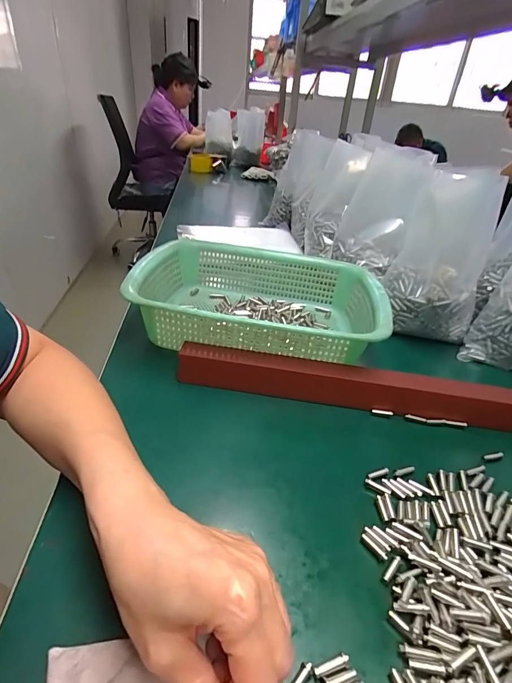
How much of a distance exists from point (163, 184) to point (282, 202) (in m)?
1.604

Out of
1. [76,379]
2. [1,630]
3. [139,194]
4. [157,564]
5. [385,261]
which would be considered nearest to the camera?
[157,564]

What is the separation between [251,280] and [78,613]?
44.4cm

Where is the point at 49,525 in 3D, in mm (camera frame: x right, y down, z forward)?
(-140, 125, 248)

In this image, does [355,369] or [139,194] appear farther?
[139,194]

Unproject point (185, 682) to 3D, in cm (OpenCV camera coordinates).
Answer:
(-3.3, 15.9, 17.0)

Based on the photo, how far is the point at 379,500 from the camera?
29.4cm

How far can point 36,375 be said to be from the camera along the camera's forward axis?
295 mm

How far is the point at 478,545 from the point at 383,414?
0.468ft

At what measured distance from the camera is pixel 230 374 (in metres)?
0.383

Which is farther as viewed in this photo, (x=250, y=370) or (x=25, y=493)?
(x=25, y=493)

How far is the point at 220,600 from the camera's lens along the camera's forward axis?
0.165 metres

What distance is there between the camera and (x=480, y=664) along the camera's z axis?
0.203m

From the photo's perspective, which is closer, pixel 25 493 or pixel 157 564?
pixel 157 564

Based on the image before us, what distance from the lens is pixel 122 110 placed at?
210.4 cm

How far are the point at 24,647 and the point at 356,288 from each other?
47.5 cm

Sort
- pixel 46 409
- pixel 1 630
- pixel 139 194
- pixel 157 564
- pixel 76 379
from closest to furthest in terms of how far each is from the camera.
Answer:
pixel 157 564, pixel 1 630, pixel 46 409, pixel 76 379, pixel 139 194

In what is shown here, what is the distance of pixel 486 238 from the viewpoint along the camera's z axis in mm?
461

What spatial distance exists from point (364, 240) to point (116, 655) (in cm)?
60.5

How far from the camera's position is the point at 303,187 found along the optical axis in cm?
84.7

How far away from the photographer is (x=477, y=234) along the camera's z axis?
0.465m

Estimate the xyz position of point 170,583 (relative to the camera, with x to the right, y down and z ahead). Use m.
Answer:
(-0.040, 0.113, 0.171)

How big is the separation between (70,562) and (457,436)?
1.175 feet
